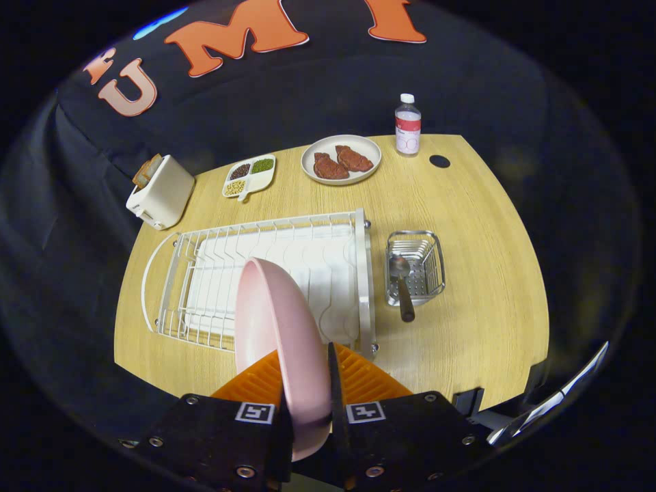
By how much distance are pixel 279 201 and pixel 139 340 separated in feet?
1.87

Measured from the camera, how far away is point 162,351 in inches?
13.97

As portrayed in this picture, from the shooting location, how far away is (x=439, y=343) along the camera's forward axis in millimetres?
283

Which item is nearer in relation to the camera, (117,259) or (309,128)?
(309,128)

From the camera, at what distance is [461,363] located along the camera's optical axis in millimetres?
257

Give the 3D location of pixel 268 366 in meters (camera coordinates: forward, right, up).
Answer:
(0.102, -0.031, -0.075)

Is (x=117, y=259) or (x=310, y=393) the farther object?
(x=117, y=259)

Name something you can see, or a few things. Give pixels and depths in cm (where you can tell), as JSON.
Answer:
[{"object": "pink plate", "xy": [277, 328]}, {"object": "small bottle", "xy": [407, 125], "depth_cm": 39.7}, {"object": "white wire dish rack", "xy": [331, 273]}, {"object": "small metal basket", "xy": [415, 266], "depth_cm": 33.9}, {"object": "white toaster", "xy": [160, 193], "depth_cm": 45.0}, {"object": "wooden table", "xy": [482, 273], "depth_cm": 32.6}]

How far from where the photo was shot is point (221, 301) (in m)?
0.39

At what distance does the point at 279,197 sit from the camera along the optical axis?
499mm

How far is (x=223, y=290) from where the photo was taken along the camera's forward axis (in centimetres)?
39.7

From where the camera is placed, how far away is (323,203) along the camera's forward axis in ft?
1.52

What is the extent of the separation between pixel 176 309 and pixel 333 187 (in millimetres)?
469

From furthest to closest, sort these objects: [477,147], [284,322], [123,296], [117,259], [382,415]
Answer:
[117,259] → [477,147] → [123,296] → [284,322] → [382,415]

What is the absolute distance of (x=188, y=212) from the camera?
550mm

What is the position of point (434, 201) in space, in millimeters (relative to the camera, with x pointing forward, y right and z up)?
(418, 222, 105)

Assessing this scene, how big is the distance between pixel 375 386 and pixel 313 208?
419 millimetres

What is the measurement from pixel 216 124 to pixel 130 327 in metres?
0.76
